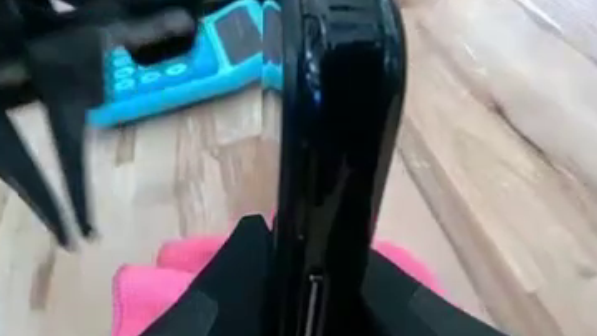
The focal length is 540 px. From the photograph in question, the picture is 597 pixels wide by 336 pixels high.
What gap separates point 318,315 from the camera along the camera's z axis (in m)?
0.069

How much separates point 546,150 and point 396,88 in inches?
10.90

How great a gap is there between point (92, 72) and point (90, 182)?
15.0 centimetres

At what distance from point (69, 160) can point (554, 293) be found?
0.674ft

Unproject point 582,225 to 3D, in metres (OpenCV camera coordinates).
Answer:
(0.131, 0.026, 0.264)

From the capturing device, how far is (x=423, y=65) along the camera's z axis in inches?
15.27

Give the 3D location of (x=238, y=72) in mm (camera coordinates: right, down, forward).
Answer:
(-45, -71, 397)

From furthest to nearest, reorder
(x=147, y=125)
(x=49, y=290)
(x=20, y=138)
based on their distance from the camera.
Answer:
(x=147, y=125), (x=49, y=290), (x=20, y=138)

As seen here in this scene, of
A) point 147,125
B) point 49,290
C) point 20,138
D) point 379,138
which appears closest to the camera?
point 379,138

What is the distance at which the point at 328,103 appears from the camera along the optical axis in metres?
0.057

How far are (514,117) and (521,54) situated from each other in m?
0.073

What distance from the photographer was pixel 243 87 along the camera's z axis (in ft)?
1.329

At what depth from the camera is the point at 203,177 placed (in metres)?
0.331

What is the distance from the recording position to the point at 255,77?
1.329 ft

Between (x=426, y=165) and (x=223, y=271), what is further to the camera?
(x=426, y=165)

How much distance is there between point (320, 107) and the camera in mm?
57

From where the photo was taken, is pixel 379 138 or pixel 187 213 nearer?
pixel 379 138

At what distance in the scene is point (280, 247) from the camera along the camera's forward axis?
67 millimetres

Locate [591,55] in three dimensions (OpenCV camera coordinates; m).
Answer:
(0.188, -0.073, 0.366)

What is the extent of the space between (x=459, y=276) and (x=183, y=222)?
148 mm

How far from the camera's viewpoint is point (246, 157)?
342 millimetres

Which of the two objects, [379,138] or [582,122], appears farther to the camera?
[582,122]

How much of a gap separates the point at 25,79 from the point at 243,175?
5.88 inches
